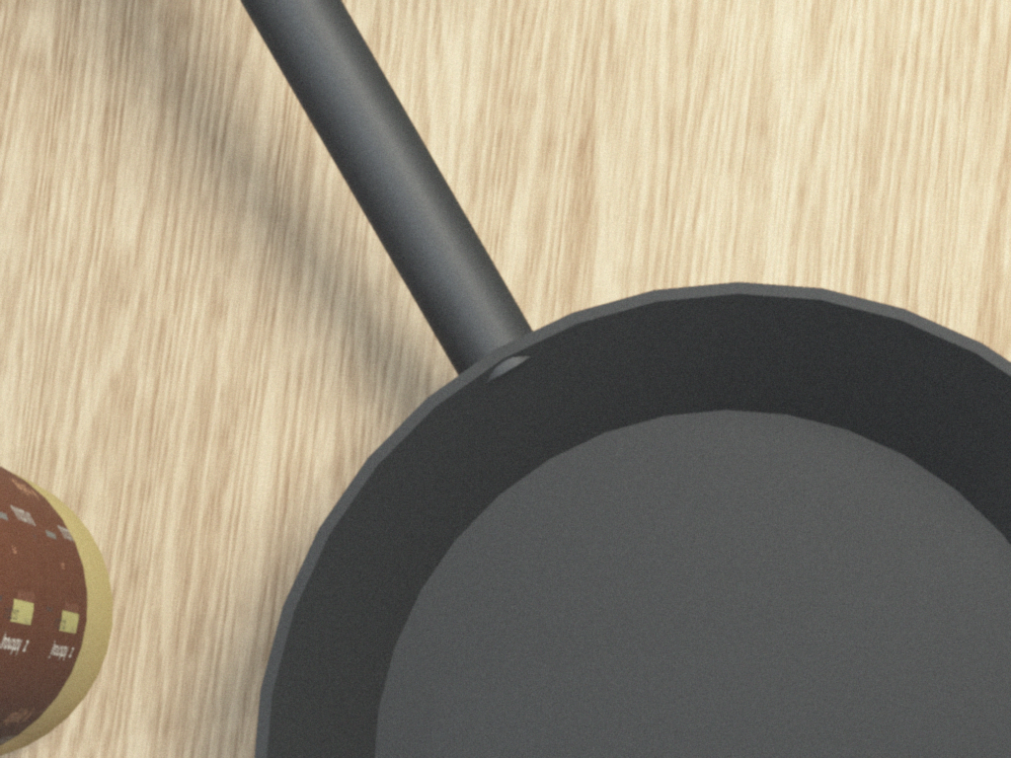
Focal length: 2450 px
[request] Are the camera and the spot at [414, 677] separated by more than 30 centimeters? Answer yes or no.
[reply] yes
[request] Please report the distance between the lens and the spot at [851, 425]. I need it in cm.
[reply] ~64.2 centimeters
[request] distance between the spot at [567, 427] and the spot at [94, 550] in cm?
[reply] ~12.6 centimeters
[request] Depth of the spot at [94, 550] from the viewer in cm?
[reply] ~63.3 centimeters
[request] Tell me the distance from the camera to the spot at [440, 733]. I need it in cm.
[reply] ~63.3 centimeters
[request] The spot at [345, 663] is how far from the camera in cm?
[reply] ~61.8 centimeters
